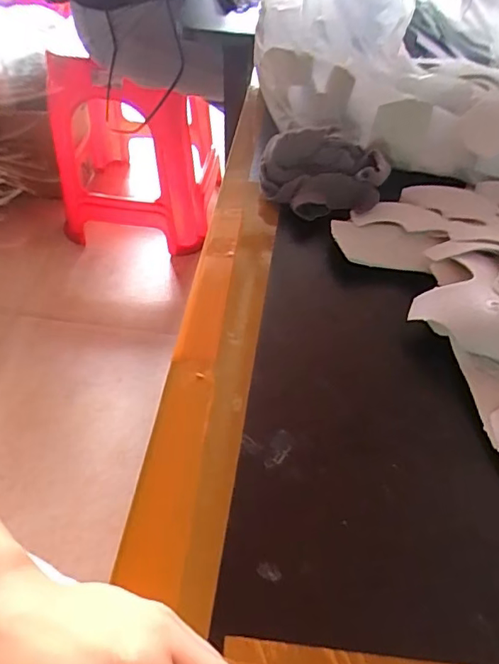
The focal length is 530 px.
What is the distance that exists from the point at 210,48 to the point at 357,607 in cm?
89.7

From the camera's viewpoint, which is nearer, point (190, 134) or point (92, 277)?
point (92, 277)

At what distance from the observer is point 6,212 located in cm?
155.3

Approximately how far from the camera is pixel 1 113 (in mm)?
1409

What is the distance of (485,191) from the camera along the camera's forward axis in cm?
38.0

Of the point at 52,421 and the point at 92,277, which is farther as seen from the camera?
the point at 92,277

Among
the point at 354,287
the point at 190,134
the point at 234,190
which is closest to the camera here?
the point at 354,287

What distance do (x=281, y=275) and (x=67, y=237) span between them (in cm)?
122.4

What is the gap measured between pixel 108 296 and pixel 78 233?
20.9 cm

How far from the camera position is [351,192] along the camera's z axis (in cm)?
36.5

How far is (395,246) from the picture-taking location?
0.345m

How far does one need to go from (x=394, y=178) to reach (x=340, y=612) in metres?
0.301

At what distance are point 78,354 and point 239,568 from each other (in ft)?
3.528

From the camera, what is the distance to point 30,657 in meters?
0.169

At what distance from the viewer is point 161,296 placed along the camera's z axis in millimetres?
1391

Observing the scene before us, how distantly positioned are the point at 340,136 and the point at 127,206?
1.091m

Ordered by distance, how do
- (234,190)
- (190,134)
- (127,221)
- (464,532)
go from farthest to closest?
1. (190,134)
2. (127,221)
3. (234,190)
4. (464,532)

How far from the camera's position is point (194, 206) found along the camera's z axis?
1381 mm

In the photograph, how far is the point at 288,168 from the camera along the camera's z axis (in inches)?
15.20

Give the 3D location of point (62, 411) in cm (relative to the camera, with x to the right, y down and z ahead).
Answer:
(-39.7, 16.9, 113.1)

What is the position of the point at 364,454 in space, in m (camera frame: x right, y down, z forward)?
(0.057, 0.061, 0.262)

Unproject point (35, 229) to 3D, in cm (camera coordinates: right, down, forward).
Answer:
(-59.6, -28.5, 148.2)

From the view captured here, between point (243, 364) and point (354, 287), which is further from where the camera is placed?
point (354, 287)
